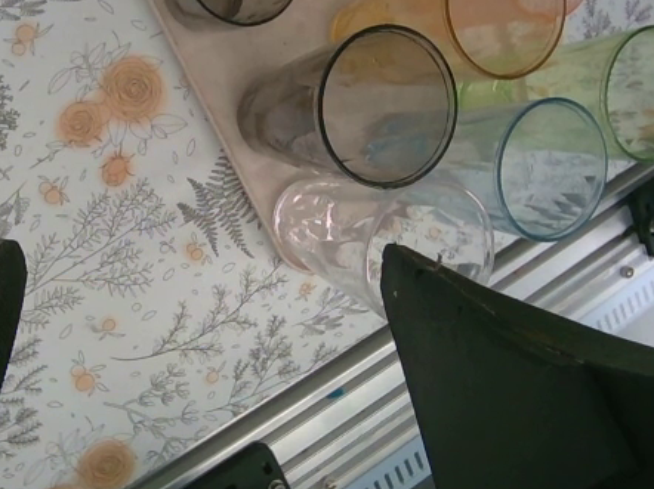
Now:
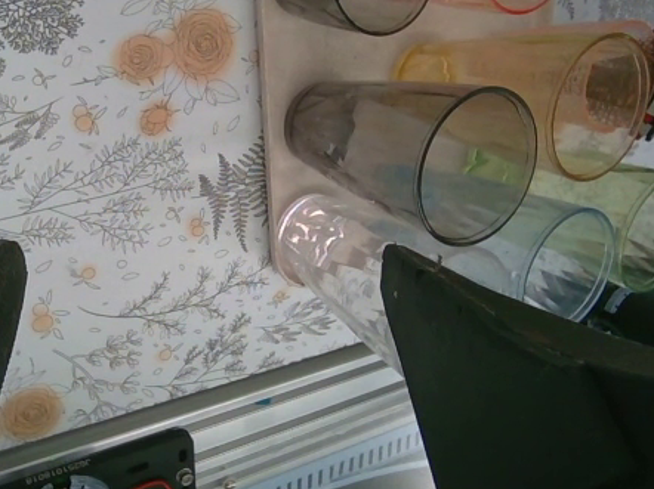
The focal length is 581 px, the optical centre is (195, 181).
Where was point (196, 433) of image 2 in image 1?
[275, 443]
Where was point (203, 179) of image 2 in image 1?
[182, 206]
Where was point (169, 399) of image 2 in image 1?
[236, 418]
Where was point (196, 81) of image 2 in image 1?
[139, 124]
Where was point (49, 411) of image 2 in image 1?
[122, 460]
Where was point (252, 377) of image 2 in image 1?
[313, 374]
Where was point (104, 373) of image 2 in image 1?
[159, 410]
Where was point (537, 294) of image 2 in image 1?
[539, 201]
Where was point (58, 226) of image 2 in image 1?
[65, 292]
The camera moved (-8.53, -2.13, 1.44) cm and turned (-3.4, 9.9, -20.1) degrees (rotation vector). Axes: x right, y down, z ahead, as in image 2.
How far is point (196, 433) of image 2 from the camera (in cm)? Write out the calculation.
In image 1: (275, 443)
Lens distortion: small
Without the rotation = (275, 443) rotated by (3.4, -9.9, 20.1) degrees = (88, 398)
Shift in x = 88 - 196 = -108 px
Pixels from centre = 88 - 195 = -107 px
Depth = (focal length * move right - pixels from centre * move ahead) / shift = (581 * (-8.53) - (-107) * 1.44) / (-108) = (-4955.93 - (-154.08)) / (-108) = -4801.85 / (-108) = 44.5 cm
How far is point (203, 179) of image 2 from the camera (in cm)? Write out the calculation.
In image 1: (182, 206)
Lens distortion: small
Without the rotation = (182, 206) rotated by (3.4, -9.9, 20.1) degrees = (80, 148)
Shift in x = 80 - 203 = -123 px
Pixels from centre = 80 - 195 = -115 px
Depth = (focal length * move right - pixels from centre * move ahead) / shift = (581 * (-8.53) - (-115) * 1.44) / (-123) = (-4955.93 - (-165.6)) / (-123) = -4790.33 / (-123) = 38.9 cm
